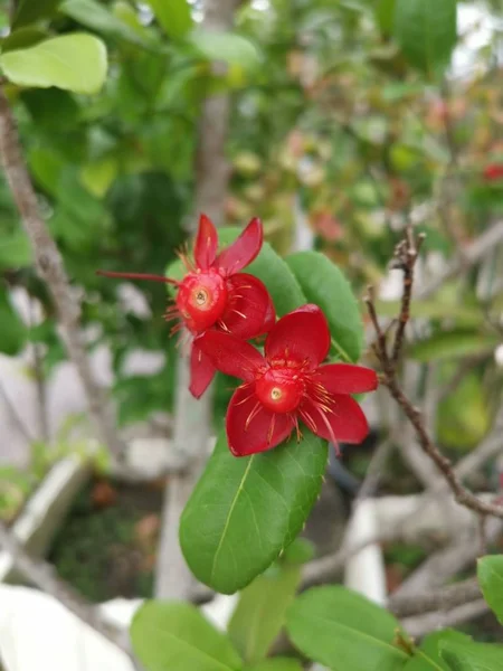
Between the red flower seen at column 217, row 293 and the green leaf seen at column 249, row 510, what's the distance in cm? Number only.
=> 4.2
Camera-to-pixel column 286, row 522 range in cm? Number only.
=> 17.1
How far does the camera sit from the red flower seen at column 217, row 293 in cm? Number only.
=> 17.4
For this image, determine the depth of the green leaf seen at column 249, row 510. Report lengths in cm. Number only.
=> 17.3
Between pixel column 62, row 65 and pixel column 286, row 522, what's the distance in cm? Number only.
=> 10.2
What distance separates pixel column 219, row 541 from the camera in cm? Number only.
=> 17.4
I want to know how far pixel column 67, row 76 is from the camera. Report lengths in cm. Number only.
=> 18.3
